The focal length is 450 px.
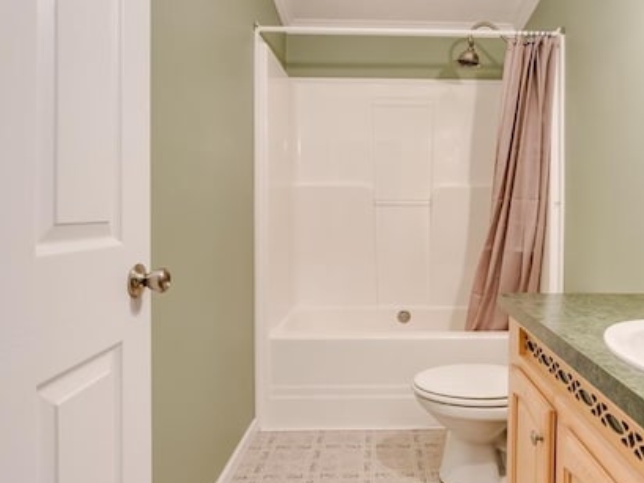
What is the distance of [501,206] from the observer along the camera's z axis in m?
2.31

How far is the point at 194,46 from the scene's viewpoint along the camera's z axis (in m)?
1.50

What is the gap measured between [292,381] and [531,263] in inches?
54.3

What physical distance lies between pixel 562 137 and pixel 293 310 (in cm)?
195

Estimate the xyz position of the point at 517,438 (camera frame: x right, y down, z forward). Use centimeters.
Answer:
(54, 53, 119)

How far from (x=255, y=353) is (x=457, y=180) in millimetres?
1762

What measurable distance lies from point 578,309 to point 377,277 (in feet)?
7.02

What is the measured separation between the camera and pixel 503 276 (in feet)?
7.53

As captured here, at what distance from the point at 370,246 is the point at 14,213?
265 cm

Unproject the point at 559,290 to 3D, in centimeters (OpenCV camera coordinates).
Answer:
(119, 24, 210)

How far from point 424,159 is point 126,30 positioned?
2.49 meters

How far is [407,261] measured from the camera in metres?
3.13

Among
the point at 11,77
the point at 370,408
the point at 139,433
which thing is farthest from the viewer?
the point at 370,408

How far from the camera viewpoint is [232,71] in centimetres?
193

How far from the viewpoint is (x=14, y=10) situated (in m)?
0.57

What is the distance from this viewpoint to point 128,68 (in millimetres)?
839

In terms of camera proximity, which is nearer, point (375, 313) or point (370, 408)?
point (370, 408)

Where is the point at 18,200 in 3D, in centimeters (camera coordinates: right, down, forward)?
(-36, -5, 60)

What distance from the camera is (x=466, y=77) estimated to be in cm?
298

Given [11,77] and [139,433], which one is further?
[139,433]

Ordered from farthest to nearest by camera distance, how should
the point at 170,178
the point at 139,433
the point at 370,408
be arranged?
the point at 370,408, the point at 170,178, the point at 139,433

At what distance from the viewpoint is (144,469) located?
976mm

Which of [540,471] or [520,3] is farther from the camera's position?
[520,3]
